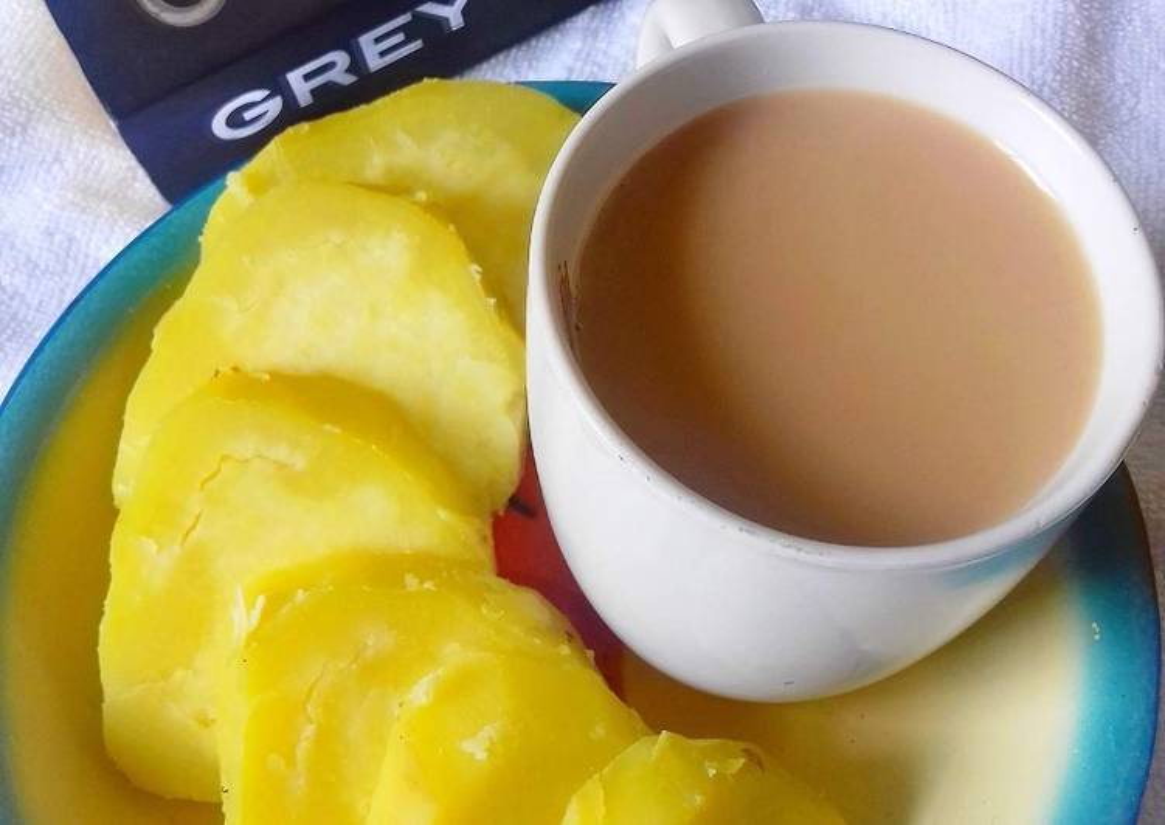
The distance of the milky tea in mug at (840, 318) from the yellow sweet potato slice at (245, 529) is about 0.09 m.
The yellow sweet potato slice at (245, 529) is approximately 0.06 m in width.
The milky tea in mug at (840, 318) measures 0.07 m across.
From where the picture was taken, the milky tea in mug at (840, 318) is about 0.29 m away.
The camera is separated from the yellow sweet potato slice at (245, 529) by 0.30 m.
